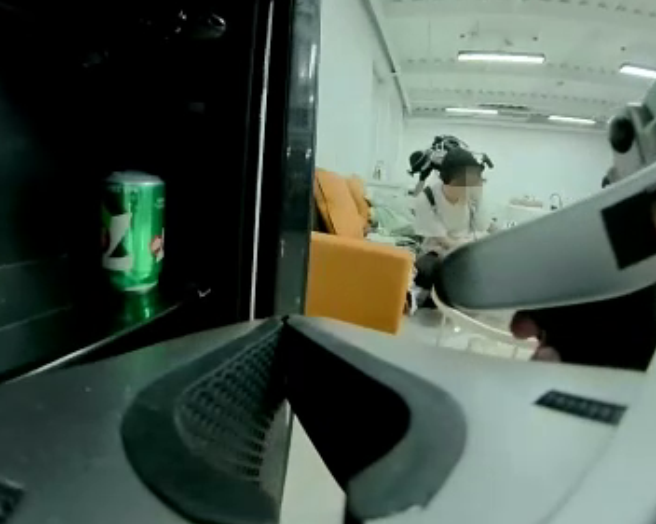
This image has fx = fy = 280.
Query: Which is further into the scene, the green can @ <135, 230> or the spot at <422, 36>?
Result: The spot at <422, 36>.
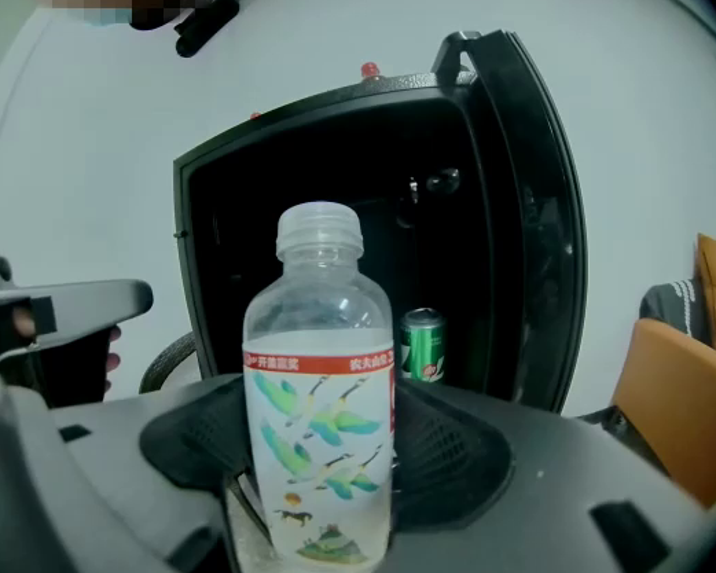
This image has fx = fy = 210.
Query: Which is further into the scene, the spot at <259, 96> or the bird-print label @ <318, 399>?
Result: The spot at <259, 96>.
